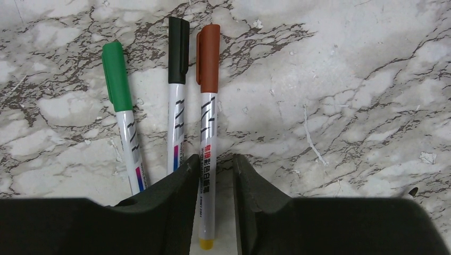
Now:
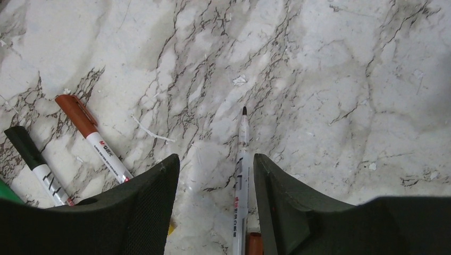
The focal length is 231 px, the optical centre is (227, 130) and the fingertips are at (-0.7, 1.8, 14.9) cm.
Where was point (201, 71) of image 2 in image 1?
[402, 119]
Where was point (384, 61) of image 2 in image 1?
out of view
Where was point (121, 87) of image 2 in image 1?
[316, 68]
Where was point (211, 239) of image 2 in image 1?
out of view
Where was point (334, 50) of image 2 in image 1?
out of view
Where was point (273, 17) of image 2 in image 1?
out of view
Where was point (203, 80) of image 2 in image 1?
[396, 129]
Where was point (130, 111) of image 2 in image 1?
[306, 101]
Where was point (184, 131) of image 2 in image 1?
[341, 163]
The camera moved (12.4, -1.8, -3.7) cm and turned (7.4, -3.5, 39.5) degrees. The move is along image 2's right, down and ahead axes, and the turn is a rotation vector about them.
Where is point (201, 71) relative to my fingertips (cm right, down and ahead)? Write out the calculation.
In image 1: (402, 119)
Lens distortion: small
Without the rotation = (402, 119) rotated by (-7.4, 3.5, -39.5) degrees = (380, 31)
Shift in x = 380 − 201 = 179 px
Pixels from centre = 380 − 227 = 153 px
Depth = (focal length × move right − pixels from centre × move ahead) / shift = (231 × 12.4 − 153 × (-3.7)) / 179 = (2864.4 − (-566.1)) / 179 = 3430.5 / 179 = 19.2 cm
Right of the camera = (x − centre x) × depth / focal length = (201 − 227) × 19.2 / 231 = -2.2 cm
Down from the camera = (y − centre y) × depth / focal length = (71 − 130) × 19.2 / 231 = -4.9 cm
From the fingertips = (right, down, depth) − fingertips = (-2.2, -4.9, 19.2) − (-0.7, 1.8, 14.9) = (-1.5, -6.7, 4.3) cm
Between the fingers? no
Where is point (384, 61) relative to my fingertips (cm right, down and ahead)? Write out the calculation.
In image 1: out of view, so can't triangulate
Depth ≈ 18.3 cm
Right of the camera ≈ 12.6 cm
Down from the camera ≈ -5.5 cm
From the fingertips = (right, down, depth) − fingertips = (12.6, -5.5, 18.3) − (-0.7, 1.8, 14.9) = (13.3, -7.3, 3.4) cm
Between the fingers? no
